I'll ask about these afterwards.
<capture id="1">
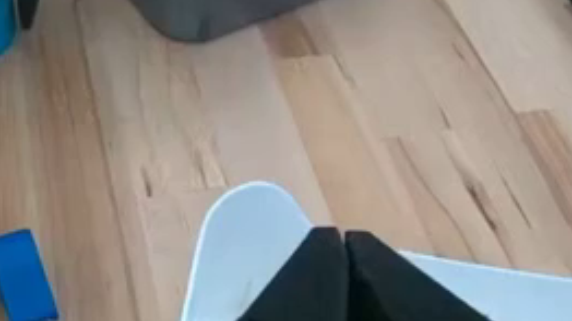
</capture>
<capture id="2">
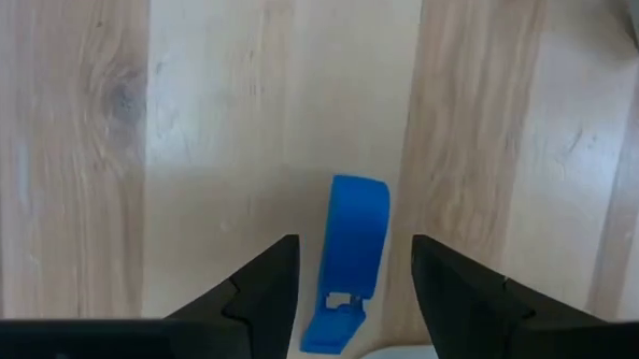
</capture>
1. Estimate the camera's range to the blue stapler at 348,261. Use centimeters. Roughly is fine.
It's roughly 11cm from the lens.
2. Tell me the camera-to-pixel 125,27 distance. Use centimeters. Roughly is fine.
I'd say 11cm.
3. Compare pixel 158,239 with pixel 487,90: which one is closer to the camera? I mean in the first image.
Pixel 158,239, I think.
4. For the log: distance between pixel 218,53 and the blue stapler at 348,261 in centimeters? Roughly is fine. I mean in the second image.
The distance is about 8cm.
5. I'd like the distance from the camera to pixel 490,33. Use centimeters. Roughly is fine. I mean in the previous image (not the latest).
Approximately 45cm.
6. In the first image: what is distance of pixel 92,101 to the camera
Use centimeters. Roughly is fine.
The depth is 35cm.
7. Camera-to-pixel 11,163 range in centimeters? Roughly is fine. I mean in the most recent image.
Its depth is about 11cm.
